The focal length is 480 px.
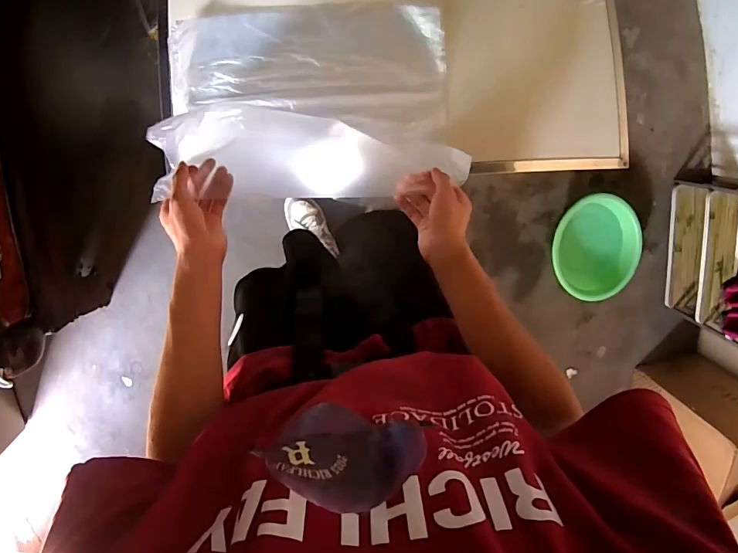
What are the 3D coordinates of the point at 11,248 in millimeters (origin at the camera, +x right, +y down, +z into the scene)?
(-851, -63, 892)

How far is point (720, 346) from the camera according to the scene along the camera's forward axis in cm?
123.1

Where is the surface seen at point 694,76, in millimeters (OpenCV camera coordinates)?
(1121, -686, 1240)

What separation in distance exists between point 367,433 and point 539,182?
3.862 feet

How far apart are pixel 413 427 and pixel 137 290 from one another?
1242 millimetres

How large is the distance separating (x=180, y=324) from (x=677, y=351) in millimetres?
1650

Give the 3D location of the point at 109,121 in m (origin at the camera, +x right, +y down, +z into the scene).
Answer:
(-0.777, -0.461, 1.211)

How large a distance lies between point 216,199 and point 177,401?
0.253m

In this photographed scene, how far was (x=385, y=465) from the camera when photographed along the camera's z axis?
0.297 meters

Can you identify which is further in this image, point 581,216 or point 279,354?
point 581,216

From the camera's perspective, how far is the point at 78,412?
1.327 meters

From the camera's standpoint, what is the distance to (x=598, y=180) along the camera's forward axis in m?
1.379

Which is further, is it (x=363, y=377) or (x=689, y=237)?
(x=689, y=237)

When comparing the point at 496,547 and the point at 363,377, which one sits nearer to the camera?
the point at 496,547

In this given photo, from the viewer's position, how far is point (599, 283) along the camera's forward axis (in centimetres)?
132.2

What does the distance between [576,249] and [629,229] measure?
195mm

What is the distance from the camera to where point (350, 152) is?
2.131ft

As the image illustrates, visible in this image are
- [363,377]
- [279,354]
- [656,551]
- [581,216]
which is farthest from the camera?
[581,216]

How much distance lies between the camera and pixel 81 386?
1.313 metres

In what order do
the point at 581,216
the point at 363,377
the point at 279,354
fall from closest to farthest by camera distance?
the point at 363,377 < the point at 279,354 < the point at 581,216

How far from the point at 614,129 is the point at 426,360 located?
0.611 metres

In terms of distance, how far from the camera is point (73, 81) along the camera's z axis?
107.7 cm

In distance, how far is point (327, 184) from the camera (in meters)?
0.717
